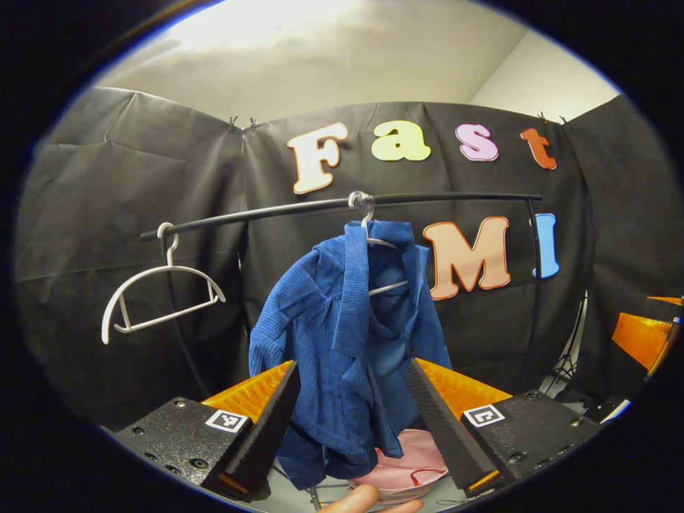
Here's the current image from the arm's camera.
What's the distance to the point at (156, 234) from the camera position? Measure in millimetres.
329 mm

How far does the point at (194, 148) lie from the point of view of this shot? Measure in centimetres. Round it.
63 cm

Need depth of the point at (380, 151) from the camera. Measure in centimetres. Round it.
75 cm

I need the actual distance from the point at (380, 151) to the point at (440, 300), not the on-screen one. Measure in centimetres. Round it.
65 cm

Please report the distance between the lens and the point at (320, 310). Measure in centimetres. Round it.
27 cm

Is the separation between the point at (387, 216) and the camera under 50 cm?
no

